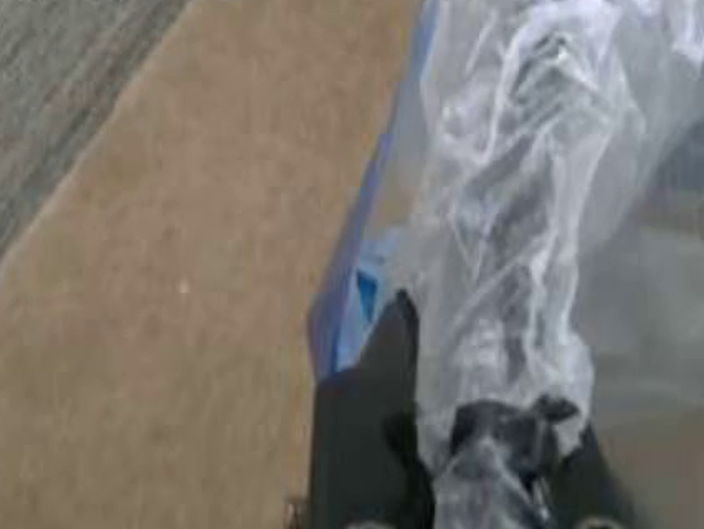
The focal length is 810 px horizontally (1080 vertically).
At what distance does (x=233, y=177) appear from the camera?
561mm

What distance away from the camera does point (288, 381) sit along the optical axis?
0.493 meters

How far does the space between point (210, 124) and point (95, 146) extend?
0.265ft

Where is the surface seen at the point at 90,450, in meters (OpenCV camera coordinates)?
(-0.146, 0.078, 0.445)

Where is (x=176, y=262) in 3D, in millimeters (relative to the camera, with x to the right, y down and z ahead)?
(-112, 0, 517)

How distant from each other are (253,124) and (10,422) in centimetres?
23.5

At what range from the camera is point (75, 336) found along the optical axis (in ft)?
1.561

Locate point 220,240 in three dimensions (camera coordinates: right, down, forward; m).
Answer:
(-0.085, -0.011, 0.533)

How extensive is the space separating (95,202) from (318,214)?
0.148m

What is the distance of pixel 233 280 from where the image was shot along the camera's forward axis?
0.520 meters

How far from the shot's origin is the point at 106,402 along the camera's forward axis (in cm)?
46.1

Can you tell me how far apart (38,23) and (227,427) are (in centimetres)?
28.1

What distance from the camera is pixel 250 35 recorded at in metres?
0.631

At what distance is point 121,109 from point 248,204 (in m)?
0.104

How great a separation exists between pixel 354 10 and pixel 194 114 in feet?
0.545

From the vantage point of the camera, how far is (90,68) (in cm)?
58.4

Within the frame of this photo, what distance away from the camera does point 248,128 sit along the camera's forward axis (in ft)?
1.921

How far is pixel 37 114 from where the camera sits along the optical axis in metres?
0.553
